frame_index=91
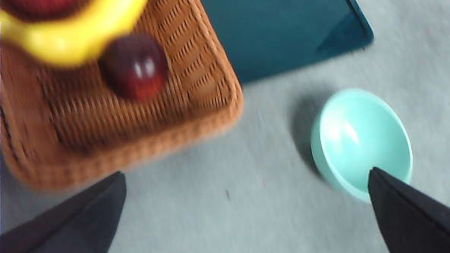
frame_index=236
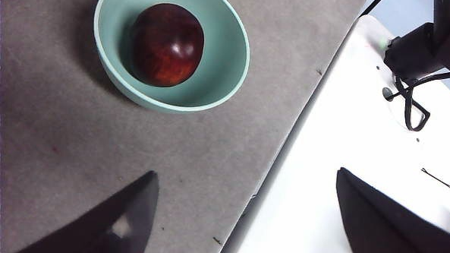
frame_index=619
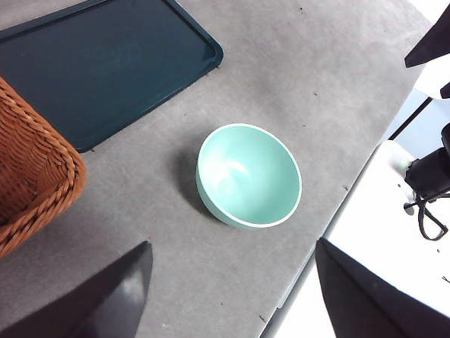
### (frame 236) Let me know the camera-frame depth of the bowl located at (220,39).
312mm

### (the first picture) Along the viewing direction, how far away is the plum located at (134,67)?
300mm

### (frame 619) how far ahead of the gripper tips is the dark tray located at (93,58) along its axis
323mm

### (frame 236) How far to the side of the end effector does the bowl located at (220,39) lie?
26mm left

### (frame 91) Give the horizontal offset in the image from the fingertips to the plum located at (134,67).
100mm left

